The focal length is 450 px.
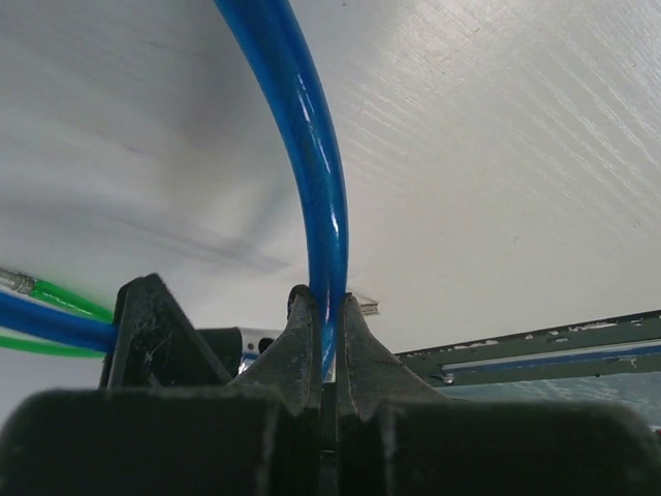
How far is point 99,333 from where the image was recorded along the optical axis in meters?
0.178

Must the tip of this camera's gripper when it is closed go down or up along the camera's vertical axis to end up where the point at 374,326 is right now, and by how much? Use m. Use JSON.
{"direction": "down", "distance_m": 0.038}

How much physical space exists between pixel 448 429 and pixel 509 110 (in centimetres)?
10.5

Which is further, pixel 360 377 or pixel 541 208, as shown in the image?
pixel 541 208

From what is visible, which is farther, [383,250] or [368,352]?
[383,250]

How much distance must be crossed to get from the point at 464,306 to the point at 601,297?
0.070 metres

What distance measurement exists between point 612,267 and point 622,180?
0.230 ft

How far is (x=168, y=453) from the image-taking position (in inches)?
1.23

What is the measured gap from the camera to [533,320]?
0.269m

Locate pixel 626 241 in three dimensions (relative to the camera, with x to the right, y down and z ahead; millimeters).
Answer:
(116, -3, 172)

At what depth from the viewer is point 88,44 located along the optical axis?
0.368 ft

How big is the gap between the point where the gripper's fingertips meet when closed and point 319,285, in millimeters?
20

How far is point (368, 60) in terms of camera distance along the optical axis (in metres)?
0.107

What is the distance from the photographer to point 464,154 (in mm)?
136

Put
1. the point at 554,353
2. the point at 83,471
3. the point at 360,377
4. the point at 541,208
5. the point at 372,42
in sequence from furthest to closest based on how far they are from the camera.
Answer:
the point at 554,353 > the point at 541,208 > the point at 372,42 > the point at 360,377 > the point at 83,471

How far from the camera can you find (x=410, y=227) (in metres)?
0.181

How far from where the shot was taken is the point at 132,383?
0.166 metres

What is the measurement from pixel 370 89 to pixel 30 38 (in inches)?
3.42

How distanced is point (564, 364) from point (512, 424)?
0.365 metres

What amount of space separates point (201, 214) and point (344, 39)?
0.359ft

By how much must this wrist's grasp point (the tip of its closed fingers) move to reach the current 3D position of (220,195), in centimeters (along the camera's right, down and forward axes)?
(-4.3, -3.7, 2.5)

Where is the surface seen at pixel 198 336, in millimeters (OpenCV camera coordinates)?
(-54, 36, 183)

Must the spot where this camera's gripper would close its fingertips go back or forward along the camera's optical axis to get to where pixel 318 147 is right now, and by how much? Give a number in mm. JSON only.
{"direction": "back", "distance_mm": 45}

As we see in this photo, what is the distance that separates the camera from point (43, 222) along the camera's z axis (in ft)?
0.703

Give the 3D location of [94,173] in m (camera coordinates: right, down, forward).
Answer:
(-0.089, -0.028, 0.168)

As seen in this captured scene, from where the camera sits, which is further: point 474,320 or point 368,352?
point 474,320

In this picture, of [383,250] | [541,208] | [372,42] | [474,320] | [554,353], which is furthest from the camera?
[554,353]
